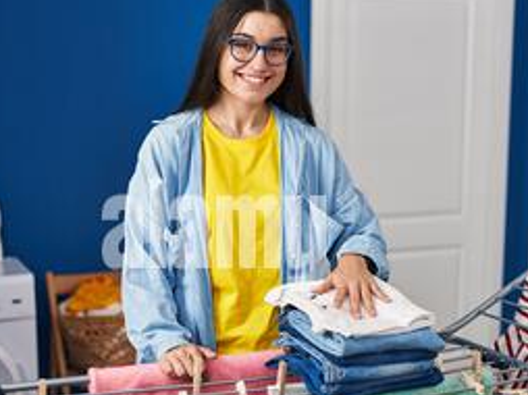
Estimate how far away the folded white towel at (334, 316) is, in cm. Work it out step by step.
Opposite edges: (267, 295), (434, 320)
True span ≈ 27.2 cm
Span in pixels = sqrt((434 - 267)^2 + (320 - 295)^2) = 169 px
Focal length ≈ 910 px
Depth = focal length * true span / span in pixels = 910 * 27.2 / 169 = 146.5 cm
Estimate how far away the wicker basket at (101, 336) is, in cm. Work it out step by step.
Opposite edges: (62, 341), (129, 341)
True span ≈ 23.9 cm
Span in pixels = 129 - 62 = 67 px
Depth = focal length * true span / span in pixels = 910 * 23.9 / 67 = 324.6 cm
